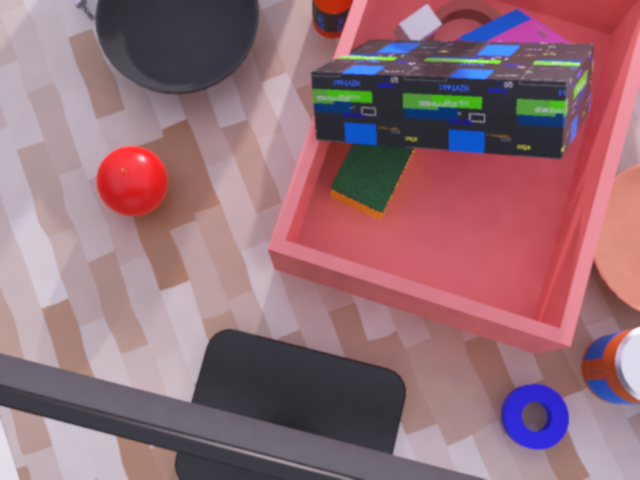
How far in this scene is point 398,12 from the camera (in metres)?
0.94

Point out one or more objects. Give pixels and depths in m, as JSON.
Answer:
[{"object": "sponge", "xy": [370, 177], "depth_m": 0.862}]

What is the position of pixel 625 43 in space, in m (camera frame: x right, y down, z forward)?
(0.327, -0.210, 0.856)

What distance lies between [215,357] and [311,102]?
0.31m

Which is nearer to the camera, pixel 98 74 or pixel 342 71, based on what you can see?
pixel 342 71

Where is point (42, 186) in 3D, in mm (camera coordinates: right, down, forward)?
(-313, -60, 904)

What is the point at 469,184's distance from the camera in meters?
0.90

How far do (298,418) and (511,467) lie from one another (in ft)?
0.76

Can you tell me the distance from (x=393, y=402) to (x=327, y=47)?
0.41 metres

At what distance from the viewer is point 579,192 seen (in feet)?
2.78

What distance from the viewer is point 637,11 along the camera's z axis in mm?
848

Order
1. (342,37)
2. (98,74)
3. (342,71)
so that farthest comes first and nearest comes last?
(98,74)
(342,37)
(342,71)

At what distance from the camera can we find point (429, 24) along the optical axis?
2.891ft

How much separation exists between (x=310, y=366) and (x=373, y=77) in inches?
12.45

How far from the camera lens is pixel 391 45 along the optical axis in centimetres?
83.4

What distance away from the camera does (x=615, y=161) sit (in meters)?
0.79

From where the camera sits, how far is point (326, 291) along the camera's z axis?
34.70 inches

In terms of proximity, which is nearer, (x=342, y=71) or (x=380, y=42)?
(x=342, y=71)
